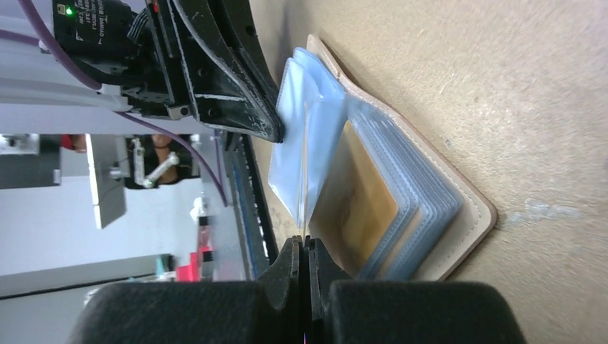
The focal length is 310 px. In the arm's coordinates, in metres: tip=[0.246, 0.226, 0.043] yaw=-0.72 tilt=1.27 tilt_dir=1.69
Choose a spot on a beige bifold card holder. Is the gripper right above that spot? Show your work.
Beige bifold card holder: pixel (366, 185)
Going straight down, the gripper lands at: (367, 243)
Error right in the image ≈ 0.023 m
Error up in the image ≈ 0.032 m
Image right, in the arm's axes = (cos(yaw), sin(yaw)) = (cos(-0.72), sin(-0.72)) = (0.752, -0.659)
Image up, in the arm's axes = (-sin(yaw), cos(yaw)) = (0.659, 0.752)
Move = error right × image right + error up × image up = 0.023 × (0.752, -0.659) + 0.032 × (0.659, 0.752) = (0.038, 0.009) m
Goal = tip + move = (0.246, 0.226) + (0.038, 0.009) = (0.284, 0.235) m
Distance to move = √(0.038² + 0.009²) = 0.039 m
Lined up (within 0.02 m)? 0.039 ≥ 0.02, so no
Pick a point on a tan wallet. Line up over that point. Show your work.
Tan wallet: pixel (474, 221)
Going straight down, the gripper lands at: (367, 243)
Error right in the image ≈ 0.063 m
Error up in the image ≈ 0.022 m
Image right, in the arm's axes = (cos(yaw), sin(yaw)) = (cos(-0.72), sin(-0.72)) = (0.752, -0.659)
Image up, in the arm's axes = (-sin(yaw), cos(yaw)) = (0.659, 0.752)
Move = error right × image right + error up × image up = 0.063 × (0.752, -0.659) + 0.022 × (0.659, 0.752) = (0.062, -0.025) m
Goal = tip + move = (0.246, 0.226) + (0.062, -0.025) = (0.308, 0.201) m
Distance to move = √(0.062² + (-0.025)²) = 0.067 m
Already lined up (within 0.02 m)? 0.067 ≥ 0.02, so no
